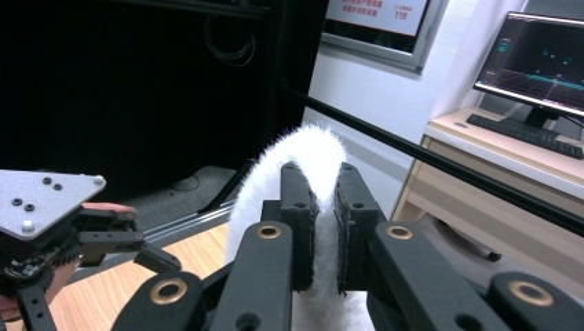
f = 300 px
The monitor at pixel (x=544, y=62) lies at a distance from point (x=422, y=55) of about 0.54m.
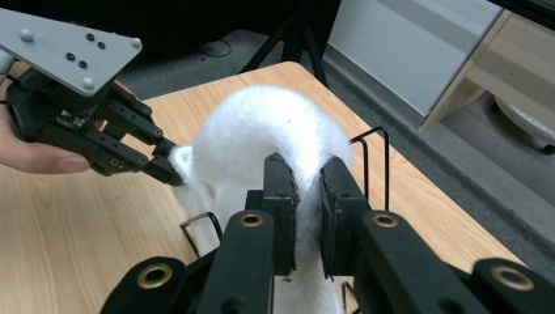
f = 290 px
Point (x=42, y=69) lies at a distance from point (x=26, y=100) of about 0.05m.
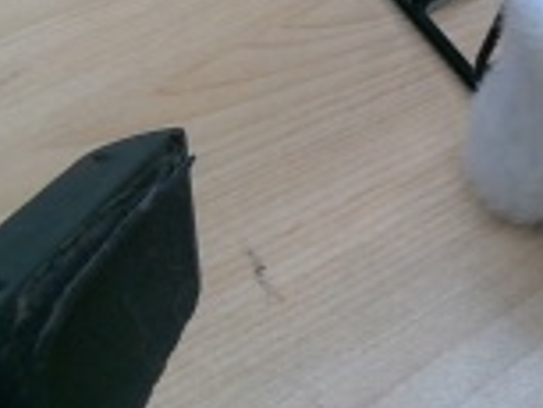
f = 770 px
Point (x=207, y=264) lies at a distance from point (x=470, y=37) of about 0.09m.
